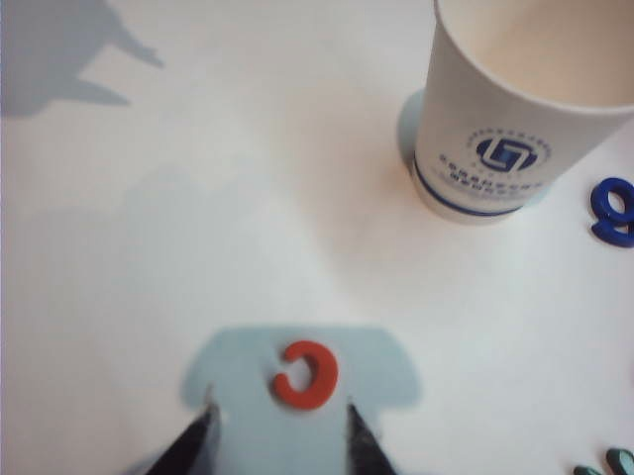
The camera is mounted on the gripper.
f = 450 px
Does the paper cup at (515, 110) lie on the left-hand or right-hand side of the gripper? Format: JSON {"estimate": "right"}
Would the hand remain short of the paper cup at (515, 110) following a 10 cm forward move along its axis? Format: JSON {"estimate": false}
